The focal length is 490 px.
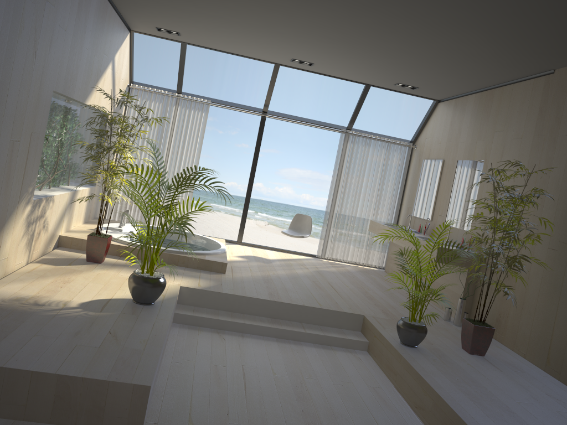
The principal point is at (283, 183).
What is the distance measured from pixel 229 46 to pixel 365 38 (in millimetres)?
2186

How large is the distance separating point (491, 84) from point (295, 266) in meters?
3.42

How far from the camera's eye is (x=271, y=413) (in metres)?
3.09

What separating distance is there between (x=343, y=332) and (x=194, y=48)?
14363mm

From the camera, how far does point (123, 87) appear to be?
22.9 feet

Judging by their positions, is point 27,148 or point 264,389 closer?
point 264,389

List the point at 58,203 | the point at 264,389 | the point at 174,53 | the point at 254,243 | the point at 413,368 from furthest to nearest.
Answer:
1. the point at 254,243
2. the point at 174,53
3. the point at 58,203
4. the point at 413,368
5. the point at 264,389

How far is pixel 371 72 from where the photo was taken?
6442 mm

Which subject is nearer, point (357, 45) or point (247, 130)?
point (357, 45)

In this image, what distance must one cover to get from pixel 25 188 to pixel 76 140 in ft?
3.38

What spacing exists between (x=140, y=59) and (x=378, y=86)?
37.4 ft

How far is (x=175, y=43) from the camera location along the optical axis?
16.9m

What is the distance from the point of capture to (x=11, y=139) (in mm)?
3575

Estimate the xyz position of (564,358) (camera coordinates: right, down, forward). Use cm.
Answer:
(230, 144, 402)

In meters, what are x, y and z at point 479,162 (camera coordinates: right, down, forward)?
(2.36, -0.25, 5.91)

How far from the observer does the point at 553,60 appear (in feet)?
14.9

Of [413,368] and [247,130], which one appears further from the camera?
[247,130]

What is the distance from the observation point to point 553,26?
3795 millimetres

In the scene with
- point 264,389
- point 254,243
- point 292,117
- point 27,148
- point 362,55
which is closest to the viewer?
point 264,389

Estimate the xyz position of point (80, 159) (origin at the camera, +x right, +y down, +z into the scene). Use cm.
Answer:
(-235, -27, 566)

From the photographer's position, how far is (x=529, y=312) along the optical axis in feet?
14.9

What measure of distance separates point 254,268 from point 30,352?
3592 millimetres

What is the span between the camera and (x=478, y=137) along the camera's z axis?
237 inches
